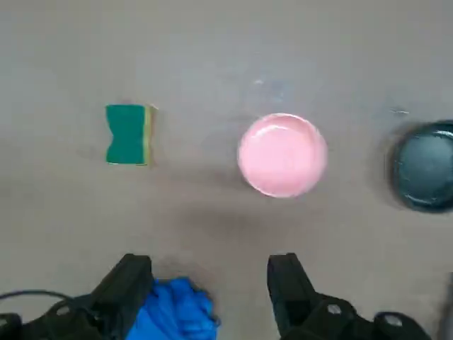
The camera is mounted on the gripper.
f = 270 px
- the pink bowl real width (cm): 15
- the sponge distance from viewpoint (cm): 47
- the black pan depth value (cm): 50
